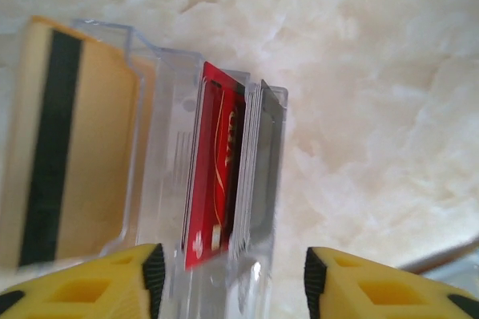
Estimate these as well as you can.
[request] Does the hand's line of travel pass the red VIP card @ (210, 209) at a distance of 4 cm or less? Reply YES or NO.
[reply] YES
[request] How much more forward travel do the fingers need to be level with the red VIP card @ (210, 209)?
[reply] 5.5 cm
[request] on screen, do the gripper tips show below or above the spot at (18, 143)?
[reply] below
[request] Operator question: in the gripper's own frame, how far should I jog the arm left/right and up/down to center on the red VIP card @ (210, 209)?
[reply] 1.2 cm to the left; 2.3 cm down
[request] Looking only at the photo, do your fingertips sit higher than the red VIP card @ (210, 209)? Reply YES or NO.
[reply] NO
